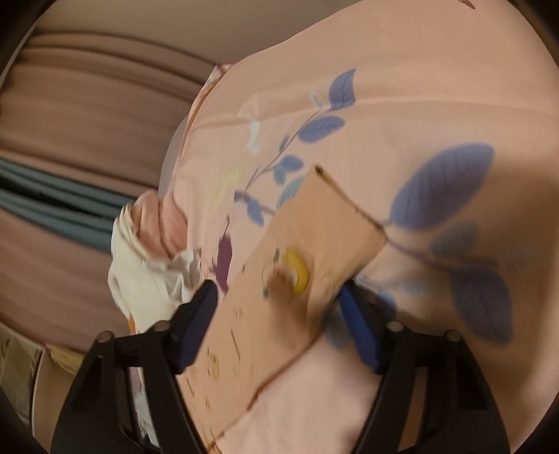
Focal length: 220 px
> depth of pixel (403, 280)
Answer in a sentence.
From the look of it, pixel (403, 280) is 10.5 centimeters from the camera.
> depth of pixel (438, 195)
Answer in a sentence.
From the look of it, pixel (438, 195) is 9.5 centimeters from the camera.
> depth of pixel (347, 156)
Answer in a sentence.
From the look of it, pixel (347, 156) is 15.5 centimeters from the camera.
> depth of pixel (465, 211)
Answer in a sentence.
From the look of it, pixel (465, 211) is 8.1 centimeters from the camera.
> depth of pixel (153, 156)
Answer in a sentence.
From the look of it, pixel (153, 156) is 101.2 centimeters from the camera.
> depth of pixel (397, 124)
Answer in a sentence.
From the look of it, pixel (397, 124) is 12.1 centimeters from the camera.
